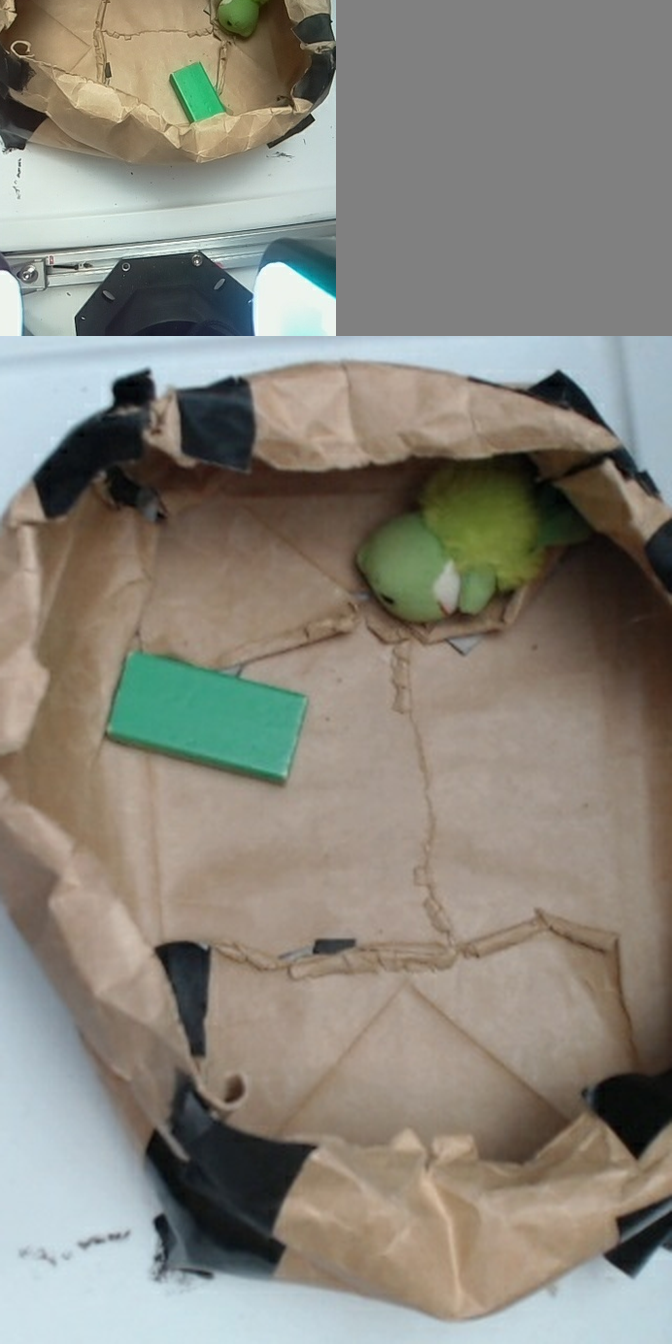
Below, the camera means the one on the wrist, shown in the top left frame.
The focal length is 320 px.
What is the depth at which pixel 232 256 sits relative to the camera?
28.7 cm

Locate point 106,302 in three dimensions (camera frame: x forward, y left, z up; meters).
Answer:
(0.260, 0.050, -0.111)

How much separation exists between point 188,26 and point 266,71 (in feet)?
0.271

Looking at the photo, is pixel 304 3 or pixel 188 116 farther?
pixel 188 116

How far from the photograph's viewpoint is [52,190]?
27.3cm

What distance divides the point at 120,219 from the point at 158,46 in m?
0.160

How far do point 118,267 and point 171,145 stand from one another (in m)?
0.143

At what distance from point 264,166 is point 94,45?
0.188 m

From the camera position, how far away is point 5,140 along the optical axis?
26.2cm

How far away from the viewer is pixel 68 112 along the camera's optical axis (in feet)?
0.576

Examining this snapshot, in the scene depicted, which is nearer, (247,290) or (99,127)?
(99,127)

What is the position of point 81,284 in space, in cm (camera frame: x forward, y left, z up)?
(27.5, 7.4, -10.2)

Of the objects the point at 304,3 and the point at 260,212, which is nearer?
the point at 304,3

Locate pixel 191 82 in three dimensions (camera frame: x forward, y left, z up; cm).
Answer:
(28.0, -2.0, 7.4)

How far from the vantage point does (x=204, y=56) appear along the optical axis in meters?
0.295

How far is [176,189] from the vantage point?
0.286 m

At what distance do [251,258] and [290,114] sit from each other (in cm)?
14.7

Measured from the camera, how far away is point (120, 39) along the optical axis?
0.937 feet

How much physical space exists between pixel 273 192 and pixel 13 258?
23.7 centimetres

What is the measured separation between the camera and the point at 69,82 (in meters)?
0.165

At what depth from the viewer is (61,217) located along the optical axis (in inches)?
10.74
